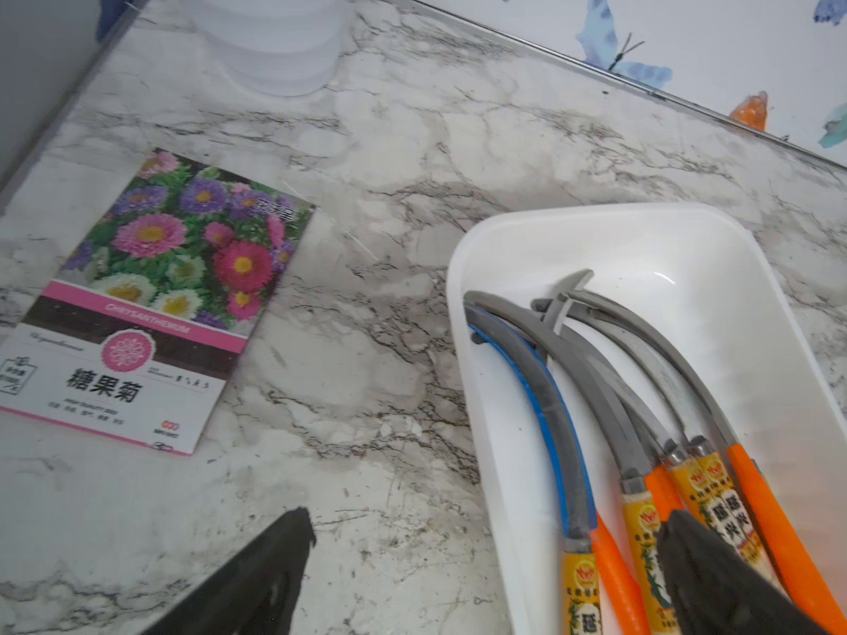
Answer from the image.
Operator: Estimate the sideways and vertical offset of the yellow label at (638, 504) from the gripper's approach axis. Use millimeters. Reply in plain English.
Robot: The sideways and vertical offset from the gripper's axis to the yellow label at (638, 504) is 103 mm to the right and 113 mm down.
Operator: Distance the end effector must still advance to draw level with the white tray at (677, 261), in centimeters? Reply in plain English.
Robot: Counting only the direction the gripper points, the white tray at (677, 261) is ahead of the jaw tips by 24 cm.
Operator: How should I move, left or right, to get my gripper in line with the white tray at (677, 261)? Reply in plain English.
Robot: From the hand's current position, the white tray at (677, 261) is to the right.
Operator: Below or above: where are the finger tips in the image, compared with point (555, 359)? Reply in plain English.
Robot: In the image, the finger tips are below point (555, 359).
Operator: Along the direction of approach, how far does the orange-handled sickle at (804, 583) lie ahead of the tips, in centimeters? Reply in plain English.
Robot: Depth-wise, along the approach, the orange-handled sickle at (804, 583) lies in front of the fingers by 7 cm.
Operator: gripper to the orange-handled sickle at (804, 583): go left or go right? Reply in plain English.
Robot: Compared with the jaws, the orange-handled sickle at (804, 583) is off to the right.
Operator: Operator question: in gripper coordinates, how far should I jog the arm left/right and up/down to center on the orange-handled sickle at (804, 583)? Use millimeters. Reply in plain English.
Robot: To line the gripper up with the orange-handled sickle at (804, 583) in its own frame, it should move 210 mm to the right and 155 mm down.
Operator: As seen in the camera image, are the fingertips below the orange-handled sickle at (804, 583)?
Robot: No.
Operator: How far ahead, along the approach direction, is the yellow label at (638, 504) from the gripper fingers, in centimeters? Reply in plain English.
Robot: The approach-axis offset between the TCP and the yellow label at (638, 504) is 9 cm.
